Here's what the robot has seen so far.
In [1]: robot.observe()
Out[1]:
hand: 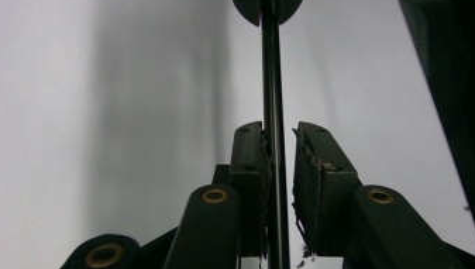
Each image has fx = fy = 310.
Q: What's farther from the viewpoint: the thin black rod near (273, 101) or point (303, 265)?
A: Point (303, 265) is further away.
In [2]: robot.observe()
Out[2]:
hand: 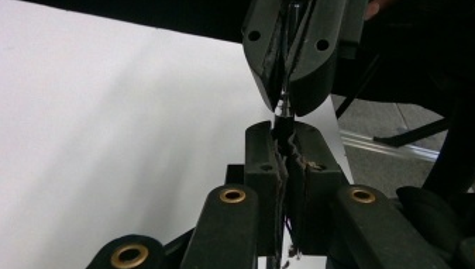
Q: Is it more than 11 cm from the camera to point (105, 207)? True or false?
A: True.
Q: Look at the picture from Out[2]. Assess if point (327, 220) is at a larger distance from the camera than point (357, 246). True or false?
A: True.
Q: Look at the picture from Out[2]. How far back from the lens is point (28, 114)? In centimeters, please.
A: 28.5 cm.
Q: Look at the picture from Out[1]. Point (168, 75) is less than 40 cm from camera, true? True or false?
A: True.
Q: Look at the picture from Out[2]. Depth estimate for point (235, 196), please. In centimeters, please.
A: About 7.4 cm.
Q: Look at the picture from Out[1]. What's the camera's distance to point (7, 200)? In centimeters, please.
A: Roughly 18.1 cm.
